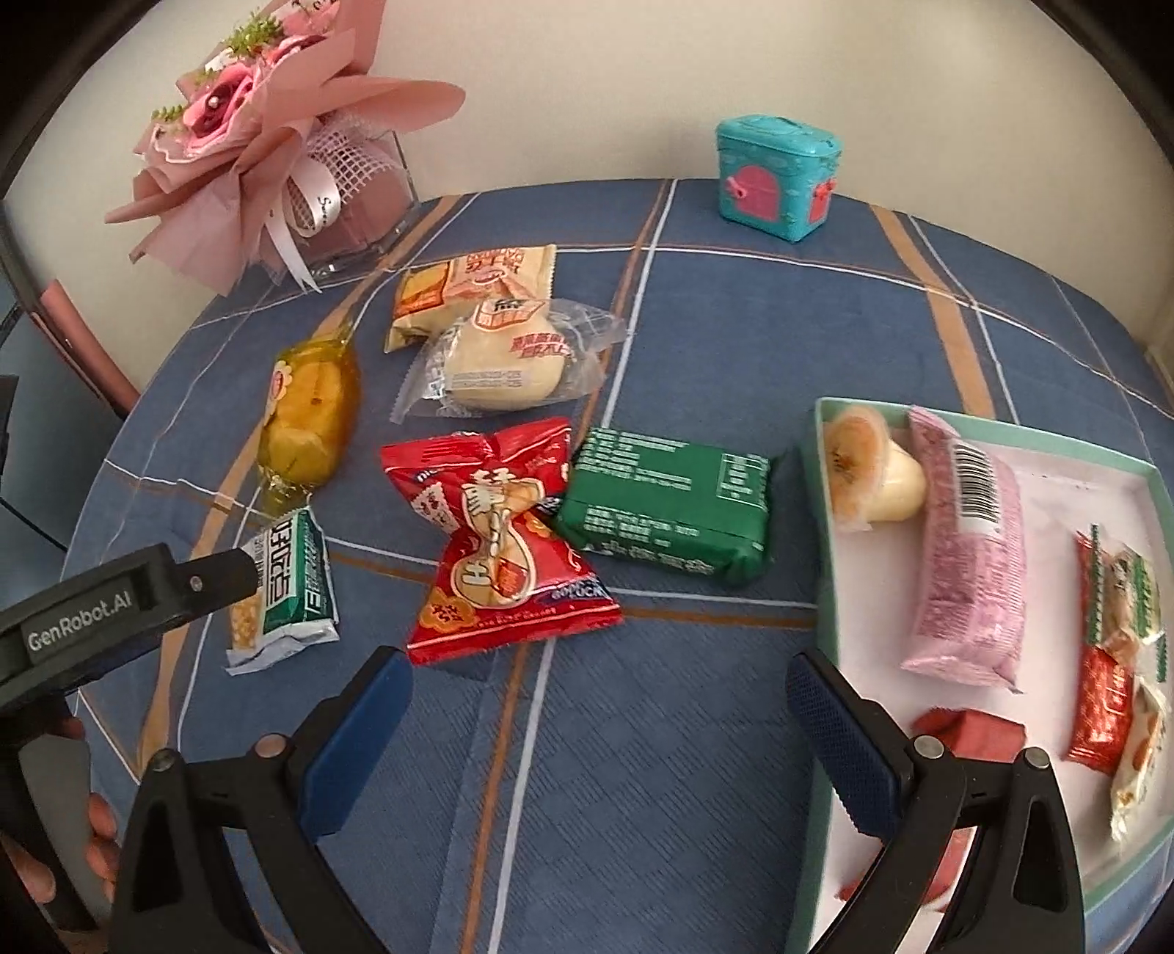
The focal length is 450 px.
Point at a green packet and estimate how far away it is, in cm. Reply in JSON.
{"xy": [668, 507], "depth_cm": 14.6}
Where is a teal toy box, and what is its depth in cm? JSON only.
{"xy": [778, 177], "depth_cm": 21.9}
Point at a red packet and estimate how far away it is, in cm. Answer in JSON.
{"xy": [500, 536], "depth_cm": 13.2}
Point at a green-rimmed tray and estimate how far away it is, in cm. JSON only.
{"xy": [822, 558], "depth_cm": 13.6}
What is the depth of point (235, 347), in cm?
31.4
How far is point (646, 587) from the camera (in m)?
0.16
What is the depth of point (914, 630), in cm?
11.8
